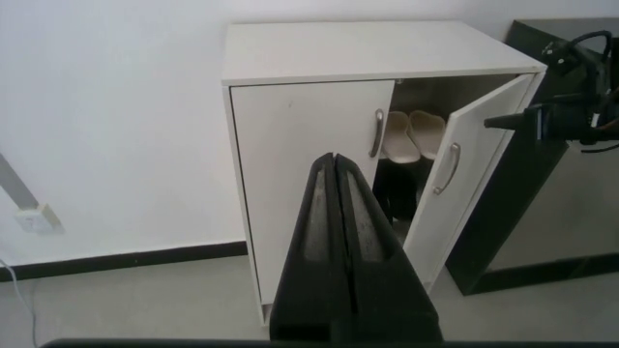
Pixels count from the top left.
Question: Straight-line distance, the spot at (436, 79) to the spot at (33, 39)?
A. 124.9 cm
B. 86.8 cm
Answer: B

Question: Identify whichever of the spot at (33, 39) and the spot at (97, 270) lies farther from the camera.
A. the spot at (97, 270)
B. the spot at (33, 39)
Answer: A

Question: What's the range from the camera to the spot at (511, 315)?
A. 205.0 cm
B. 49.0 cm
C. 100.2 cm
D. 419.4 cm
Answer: C

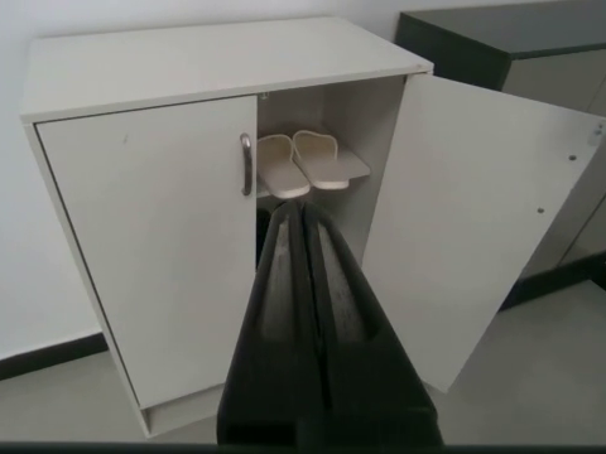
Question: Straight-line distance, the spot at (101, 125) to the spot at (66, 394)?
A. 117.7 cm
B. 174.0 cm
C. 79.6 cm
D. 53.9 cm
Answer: C

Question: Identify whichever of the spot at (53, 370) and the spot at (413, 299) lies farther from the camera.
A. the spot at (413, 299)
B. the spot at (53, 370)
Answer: B

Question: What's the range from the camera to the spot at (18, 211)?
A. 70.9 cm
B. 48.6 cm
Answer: A

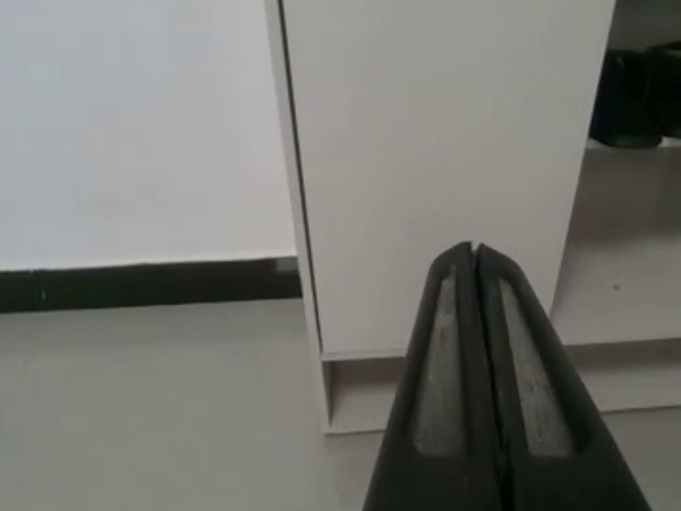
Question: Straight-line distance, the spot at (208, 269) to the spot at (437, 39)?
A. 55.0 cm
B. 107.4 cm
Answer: A

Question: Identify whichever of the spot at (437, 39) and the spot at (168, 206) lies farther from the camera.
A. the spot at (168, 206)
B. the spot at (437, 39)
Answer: A

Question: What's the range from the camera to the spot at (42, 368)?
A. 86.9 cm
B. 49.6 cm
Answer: A

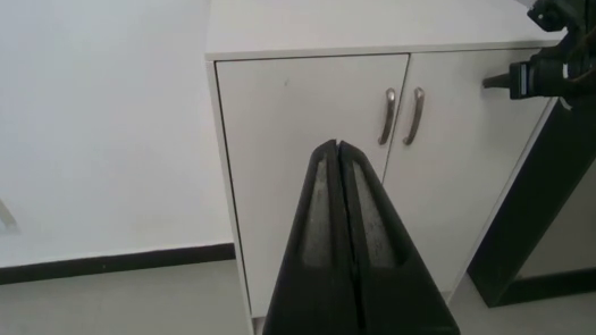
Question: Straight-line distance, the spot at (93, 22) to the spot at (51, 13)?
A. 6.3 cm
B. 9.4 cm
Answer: A

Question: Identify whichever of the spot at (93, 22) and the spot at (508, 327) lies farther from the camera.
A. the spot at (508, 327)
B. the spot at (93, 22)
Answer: A

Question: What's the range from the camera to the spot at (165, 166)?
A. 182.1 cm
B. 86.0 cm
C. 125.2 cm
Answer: B

